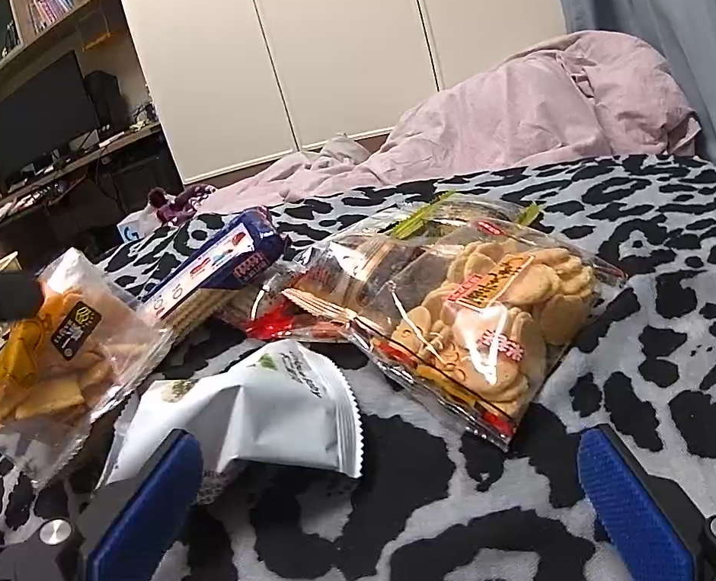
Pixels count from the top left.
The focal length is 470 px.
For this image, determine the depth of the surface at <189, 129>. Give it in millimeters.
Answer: 1400
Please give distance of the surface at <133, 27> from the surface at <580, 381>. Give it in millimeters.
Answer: 1607
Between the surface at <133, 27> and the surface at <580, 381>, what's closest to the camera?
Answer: surface at <580, 381>
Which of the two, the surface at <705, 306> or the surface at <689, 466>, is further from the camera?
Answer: surface at <705, 306>
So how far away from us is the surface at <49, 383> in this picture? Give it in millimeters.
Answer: 153
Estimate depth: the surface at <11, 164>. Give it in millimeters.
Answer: 1850
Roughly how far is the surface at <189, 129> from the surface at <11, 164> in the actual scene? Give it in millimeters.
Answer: 1309
